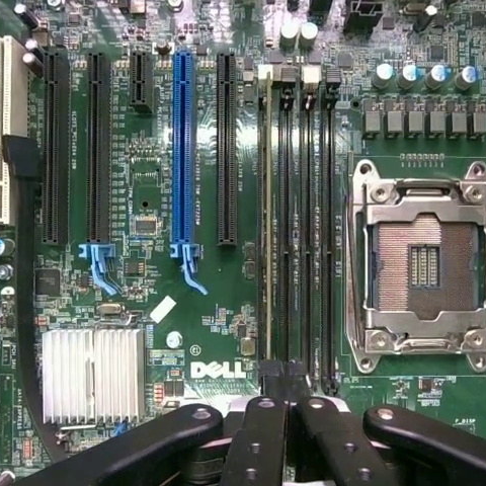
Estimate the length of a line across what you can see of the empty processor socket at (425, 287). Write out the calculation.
True span ~ 8.3 cm
Edges: (425, 180), (425, 353)
Span in pixels = 353 - 180 = 173 px
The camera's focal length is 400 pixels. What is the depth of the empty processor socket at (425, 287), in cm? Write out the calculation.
Distance from the camera = focal length * true span / span in pixels = 400 * 8.3 / 173 = 19.2 cm
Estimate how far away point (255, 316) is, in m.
0.19
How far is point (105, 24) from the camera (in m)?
0.20
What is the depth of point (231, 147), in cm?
19.2
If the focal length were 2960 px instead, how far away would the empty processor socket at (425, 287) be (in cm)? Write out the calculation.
Distance from the camera = focal length * true span / span in pixels = 2960 * 8.3 / 173 = 142.0 cm
